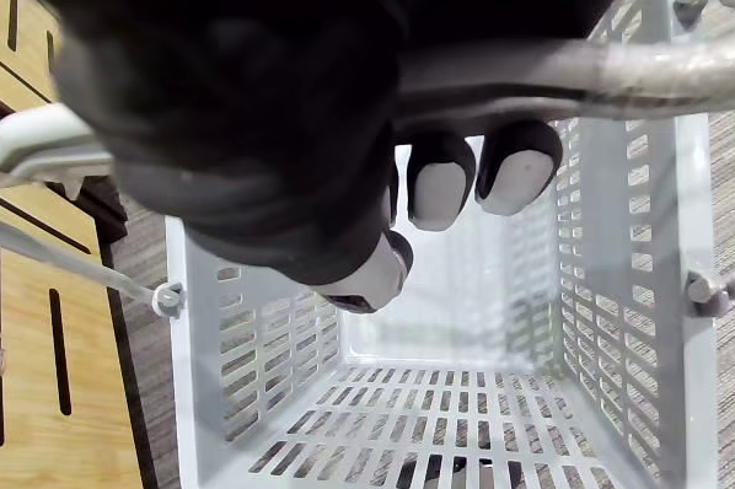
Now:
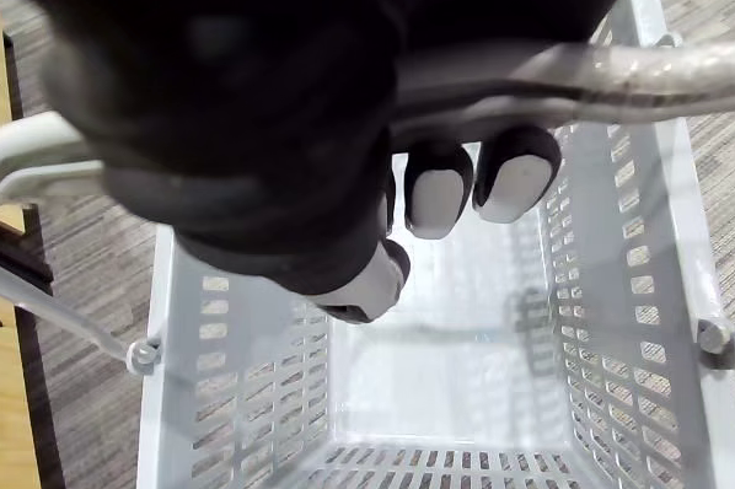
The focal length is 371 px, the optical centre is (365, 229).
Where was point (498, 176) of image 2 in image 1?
on the gripper
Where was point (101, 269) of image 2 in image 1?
hidden
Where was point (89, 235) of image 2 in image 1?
hidden
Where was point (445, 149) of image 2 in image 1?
on the gripper
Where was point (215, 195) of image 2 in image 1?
on the gripper
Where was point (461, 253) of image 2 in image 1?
hidden
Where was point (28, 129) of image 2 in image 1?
on the gripper
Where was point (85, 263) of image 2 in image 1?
hidden
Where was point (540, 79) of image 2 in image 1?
on the gripper
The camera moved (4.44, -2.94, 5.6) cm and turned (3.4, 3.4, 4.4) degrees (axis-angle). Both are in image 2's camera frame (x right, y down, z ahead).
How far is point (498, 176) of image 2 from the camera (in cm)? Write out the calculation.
Match in image 1: it moves with the camera, so can't triangulate
Depth ~ 9.0 cm
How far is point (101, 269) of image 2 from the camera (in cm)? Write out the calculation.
Match in image 1: hidden, so can't triangulate
Depth ~ 71.1 cm
